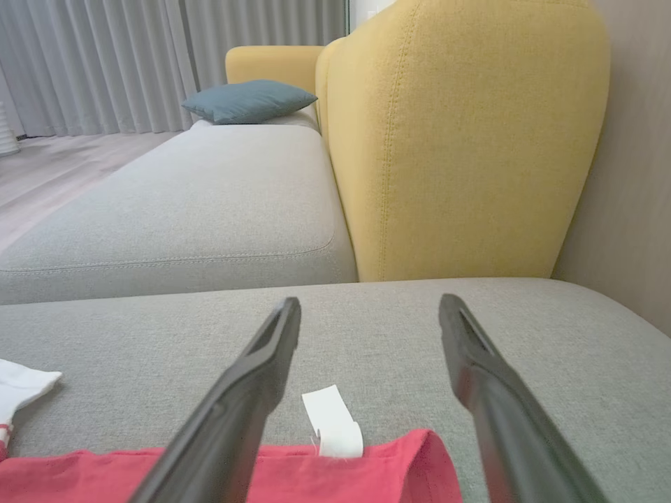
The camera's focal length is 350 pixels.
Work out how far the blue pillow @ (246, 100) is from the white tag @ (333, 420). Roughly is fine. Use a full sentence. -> Measured in 3D, the distance from the blue pillow @ (246, 100) to the white tag @ (333, 420) is 155 centimeters.
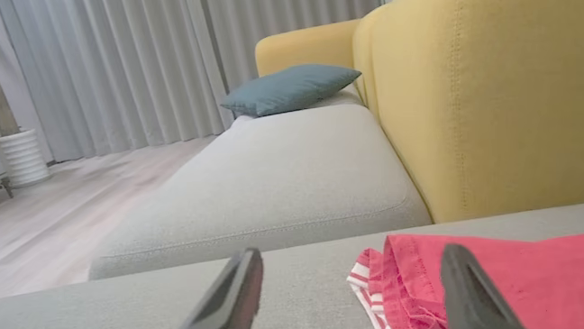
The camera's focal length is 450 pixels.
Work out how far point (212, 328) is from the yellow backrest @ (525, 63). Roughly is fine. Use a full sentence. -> Measured in 3D, the distance from point (212, 328) to the yellow backrest @ (525, 63) is 55 centimeters.
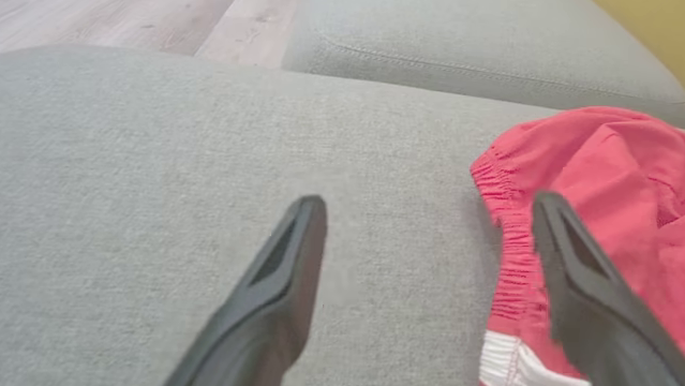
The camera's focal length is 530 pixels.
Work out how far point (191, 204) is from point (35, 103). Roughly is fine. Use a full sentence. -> Measured in 3D, the distance from point (191, 204) to point (35, 103) is 16 centimeters.
